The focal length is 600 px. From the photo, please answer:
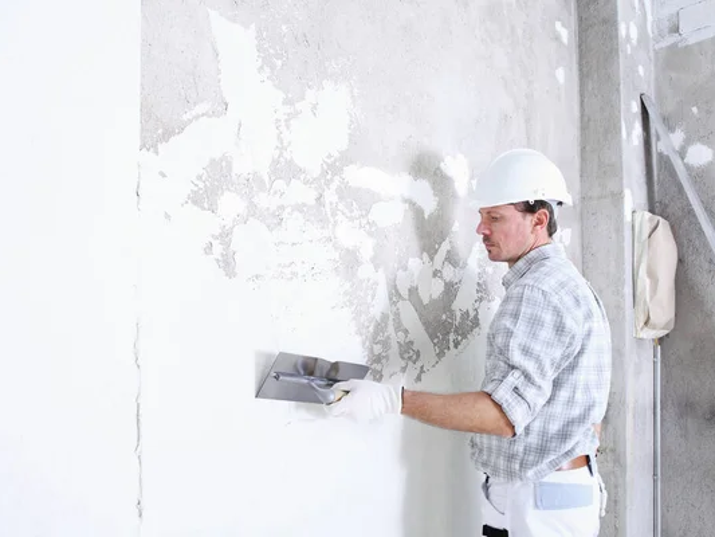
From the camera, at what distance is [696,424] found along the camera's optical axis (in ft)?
7.75

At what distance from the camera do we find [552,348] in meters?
1.36

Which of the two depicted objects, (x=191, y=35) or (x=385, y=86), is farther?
(x=385, y=86)

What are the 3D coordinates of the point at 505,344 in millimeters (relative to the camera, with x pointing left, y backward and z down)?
(-334, -1374, 172)

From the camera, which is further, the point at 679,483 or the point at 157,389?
the point at 679,483

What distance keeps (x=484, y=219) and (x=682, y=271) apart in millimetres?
1242

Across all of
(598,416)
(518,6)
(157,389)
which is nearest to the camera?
(157,389)

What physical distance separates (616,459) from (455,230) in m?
1.17

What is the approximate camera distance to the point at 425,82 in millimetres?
1676

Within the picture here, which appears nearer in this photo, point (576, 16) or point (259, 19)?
point (259, 19)

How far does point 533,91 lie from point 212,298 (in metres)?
1.52

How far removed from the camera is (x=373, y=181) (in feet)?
4.92

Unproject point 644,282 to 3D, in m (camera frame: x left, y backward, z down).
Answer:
(-1.09, -2.32, 0.05)

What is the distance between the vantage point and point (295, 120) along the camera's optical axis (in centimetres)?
132

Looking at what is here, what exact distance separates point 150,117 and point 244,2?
354 millimetres

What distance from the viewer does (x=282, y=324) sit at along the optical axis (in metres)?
1.27

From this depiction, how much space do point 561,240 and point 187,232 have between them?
5.23 feet

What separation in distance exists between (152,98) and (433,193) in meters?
0.86

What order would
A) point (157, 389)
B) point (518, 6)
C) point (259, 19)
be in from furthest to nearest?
point (518, 6) → point (259, 19) → point (157, 389)

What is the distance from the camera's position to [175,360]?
1072 mm

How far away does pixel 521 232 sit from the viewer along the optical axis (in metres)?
1.60

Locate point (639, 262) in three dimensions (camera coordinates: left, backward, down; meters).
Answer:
(-1.08, -2.33, -0.02)

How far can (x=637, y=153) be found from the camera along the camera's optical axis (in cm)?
245
